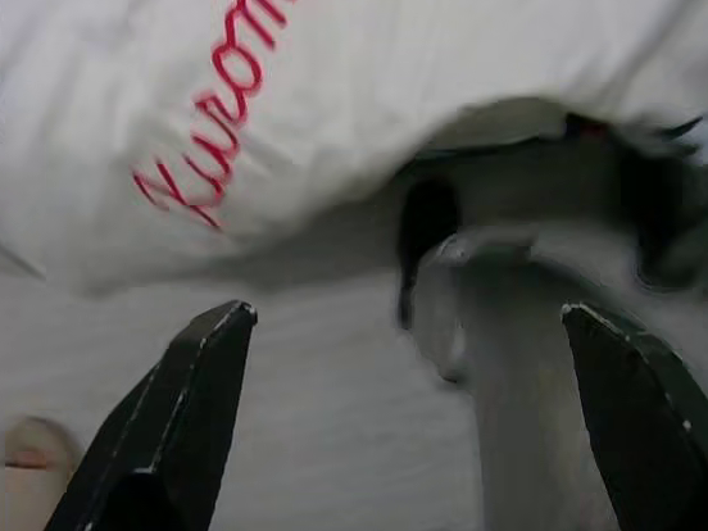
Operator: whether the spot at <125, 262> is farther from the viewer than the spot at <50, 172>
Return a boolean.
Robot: true
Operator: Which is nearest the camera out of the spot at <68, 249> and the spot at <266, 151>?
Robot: the spot at <266, 151>
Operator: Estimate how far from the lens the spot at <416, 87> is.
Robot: approx. 0.193m
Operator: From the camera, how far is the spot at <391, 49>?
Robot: approx. 0.187m
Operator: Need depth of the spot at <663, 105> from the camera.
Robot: approx. 0.191m
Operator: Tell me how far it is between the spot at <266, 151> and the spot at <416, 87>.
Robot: approx. 0.065m
